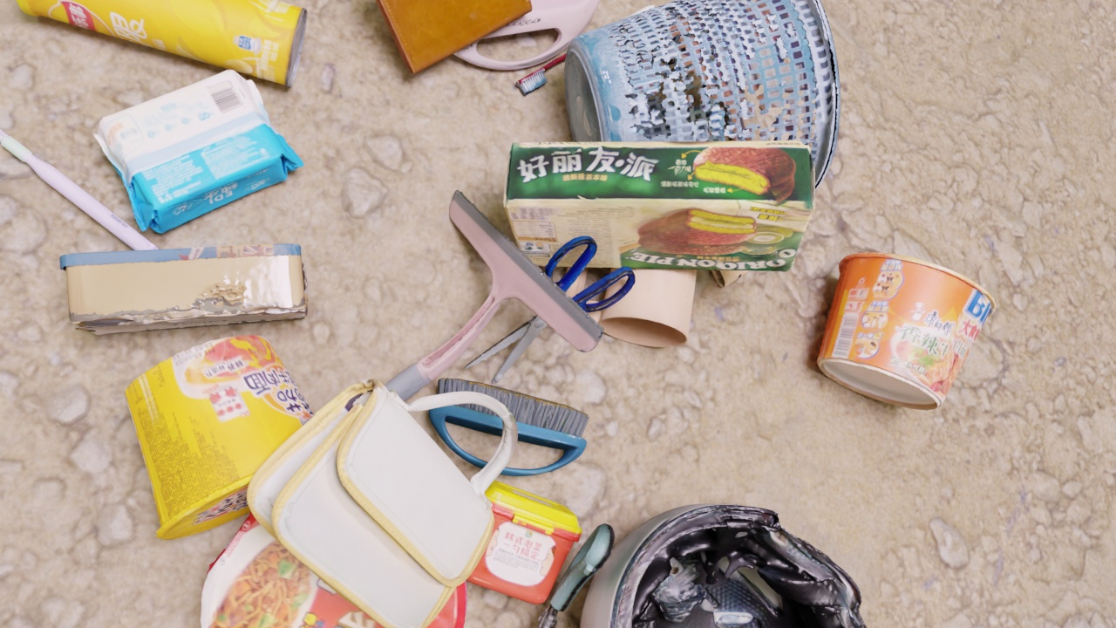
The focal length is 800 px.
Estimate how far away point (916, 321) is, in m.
0.74
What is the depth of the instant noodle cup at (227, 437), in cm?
60.0
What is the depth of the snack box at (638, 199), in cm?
66.7
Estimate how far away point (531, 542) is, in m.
0.63
